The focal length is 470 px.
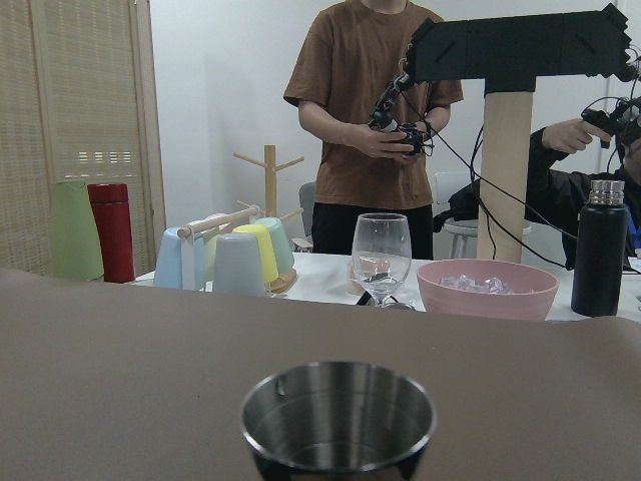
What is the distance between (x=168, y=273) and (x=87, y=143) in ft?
3.710

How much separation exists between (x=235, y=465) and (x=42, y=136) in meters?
1.460

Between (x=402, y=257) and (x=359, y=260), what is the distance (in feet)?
0.175

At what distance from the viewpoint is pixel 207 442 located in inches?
11.27

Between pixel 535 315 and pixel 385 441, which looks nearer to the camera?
pixel 385 441

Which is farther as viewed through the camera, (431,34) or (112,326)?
(431,34)

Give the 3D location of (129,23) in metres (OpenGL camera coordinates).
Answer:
(-0.699, 0.802, -1.698)

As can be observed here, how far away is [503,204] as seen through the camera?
3.358ft

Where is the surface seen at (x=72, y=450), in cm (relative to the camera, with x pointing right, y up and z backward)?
(-14.9, -12.4, -27.8)

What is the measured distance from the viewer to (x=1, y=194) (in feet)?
4.155

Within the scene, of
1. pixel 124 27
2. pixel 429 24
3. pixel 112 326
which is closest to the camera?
pixel 112 326

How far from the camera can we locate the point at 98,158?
1623 mm

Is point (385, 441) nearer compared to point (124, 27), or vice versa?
point (385, 441)

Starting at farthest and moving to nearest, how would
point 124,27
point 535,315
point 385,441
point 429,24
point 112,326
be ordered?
1. point 124,27
2. point 429,24
3. point 535,315
4. point 112,326
5. point 385,441

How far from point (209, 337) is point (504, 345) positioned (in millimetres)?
274

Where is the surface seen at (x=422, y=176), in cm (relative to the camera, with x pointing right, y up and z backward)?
(31.7, 20.8, -146.0)

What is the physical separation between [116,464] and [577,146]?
119.5cm

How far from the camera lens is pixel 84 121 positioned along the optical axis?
5.096 ft

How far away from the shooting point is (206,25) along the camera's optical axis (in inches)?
96.54

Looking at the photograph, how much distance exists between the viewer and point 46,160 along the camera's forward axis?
142.7 centimetres

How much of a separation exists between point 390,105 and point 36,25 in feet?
3.487

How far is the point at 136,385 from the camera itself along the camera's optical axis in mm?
357

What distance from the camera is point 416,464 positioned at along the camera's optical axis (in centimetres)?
10.3
